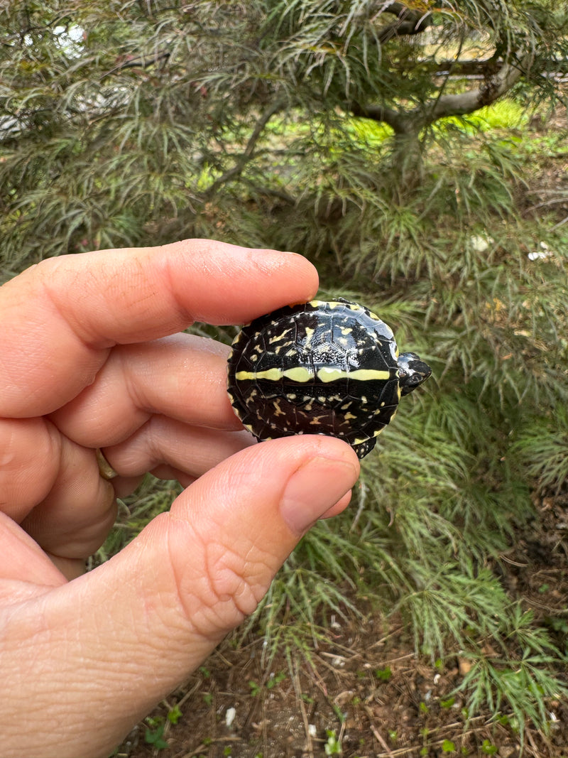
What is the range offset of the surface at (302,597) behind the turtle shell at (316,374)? About 4.4 centimetres.
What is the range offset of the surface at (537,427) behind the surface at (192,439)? About 3.3 centimetres.
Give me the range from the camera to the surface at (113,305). About 10.7 centimetres.
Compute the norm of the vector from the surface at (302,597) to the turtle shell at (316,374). About 6.7 centimetres.
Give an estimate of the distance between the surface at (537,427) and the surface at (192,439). About 8.6 centimetres.
